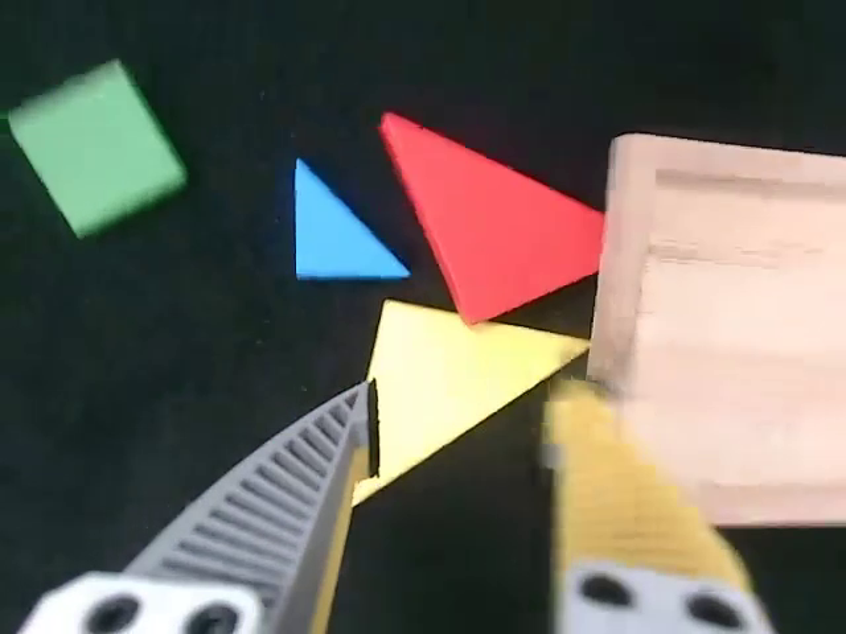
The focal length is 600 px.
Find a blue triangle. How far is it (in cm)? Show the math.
Location: (329, 231)
Edge pixels: (296, 271), (355, 215)
Span in the image = √((355 - 296)² + (271 - 215)²) = 81 px
Real span ≈ 2.5 cm
Depth = focal length · real span / span in the image = 600 · 2.5 / 81 = 18.5 cm
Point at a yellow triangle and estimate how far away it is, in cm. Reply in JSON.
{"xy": [444, 383], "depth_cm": 19.7}
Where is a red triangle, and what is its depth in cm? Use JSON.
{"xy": [489, 237], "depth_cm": 18.9}
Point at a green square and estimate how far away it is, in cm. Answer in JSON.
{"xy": [97, 149], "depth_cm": 18.2}
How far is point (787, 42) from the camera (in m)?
0.199
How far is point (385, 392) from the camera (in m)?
0.197
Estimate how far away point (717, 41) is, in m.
0.198
